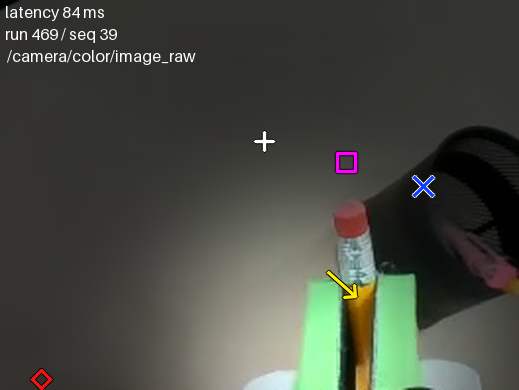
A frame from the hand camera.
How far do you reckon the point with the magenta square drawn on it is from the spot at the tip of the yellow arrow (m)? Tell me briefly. 0.282 metres
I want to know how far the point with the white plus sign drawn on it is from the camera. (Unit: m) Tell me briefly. I'd estimate 0.408 metres.
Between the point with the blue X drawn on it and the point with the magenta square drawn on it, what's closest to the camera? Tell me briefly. It looks like the point with the blue X drawn on it is nearer.
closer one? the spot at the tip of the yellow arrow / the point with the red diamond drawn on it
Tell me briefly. The spot at the tip of the yellow arrow.
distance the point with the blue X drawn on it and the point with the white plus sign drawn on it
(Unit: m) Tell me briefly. ~0.120 metres
